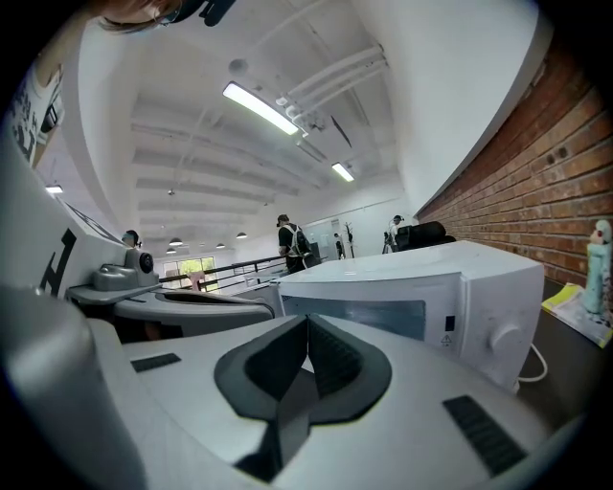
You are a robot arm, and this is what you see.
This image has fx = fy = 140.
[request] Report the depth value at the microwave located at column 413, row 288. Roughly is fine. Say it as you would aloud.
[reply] Sixteen centimetres.
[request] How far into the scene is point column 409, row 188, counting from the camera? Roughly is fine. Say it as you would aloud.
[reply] Two hundred eighty-four centimetres.
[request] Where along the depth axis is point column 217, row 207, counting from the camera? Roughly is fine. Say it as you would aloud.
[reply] Four hundred sixty centimetres.
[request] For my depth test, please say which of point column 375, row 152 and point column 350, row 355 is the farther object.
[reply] Point column 375, row 152.
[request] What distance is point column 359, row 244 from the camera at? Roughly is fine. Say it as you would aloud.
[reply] Four hundred sixty centimetres.
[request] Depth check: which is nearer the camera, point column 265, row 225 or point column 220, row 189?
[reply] Point column 220, row 189.
